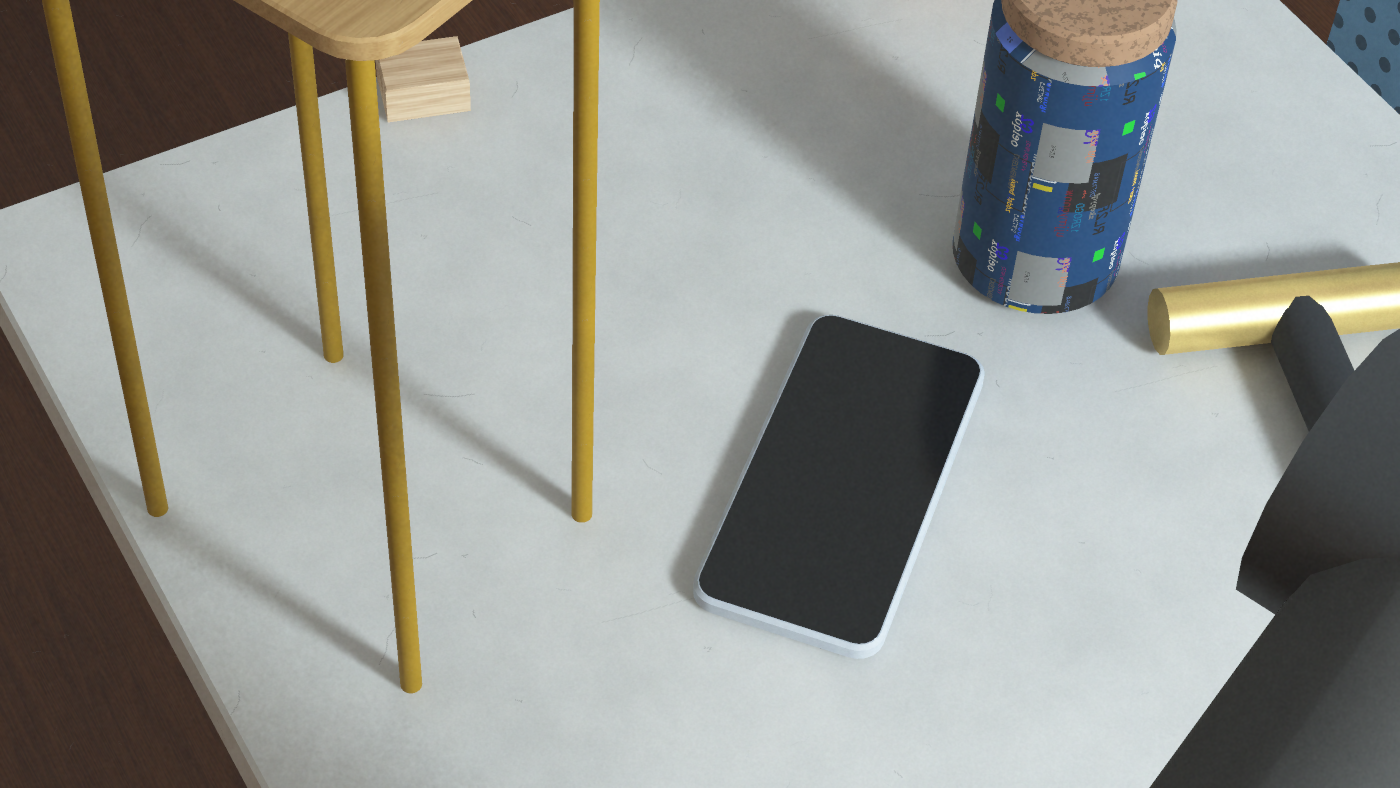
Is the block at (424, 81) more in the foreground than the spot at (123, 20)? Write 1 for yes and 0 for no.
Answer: 1
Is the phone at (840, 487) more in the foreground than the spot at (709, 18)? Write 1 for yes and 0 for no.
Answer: 1
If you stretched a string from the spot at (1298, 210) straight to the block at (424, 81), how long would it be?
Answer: I'd say 14.6 inches.
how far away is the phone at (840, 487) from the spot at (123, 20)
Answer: My estimate is 60.2 inches.
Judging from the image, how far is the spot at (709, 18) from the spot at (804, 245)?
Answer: Straight line: 5.6 inches.
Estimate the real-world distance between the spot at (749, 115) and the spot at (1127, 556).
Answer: 10.5 inches or so.
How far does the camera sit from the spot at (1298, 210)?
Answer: Approximately 42.1 inches.
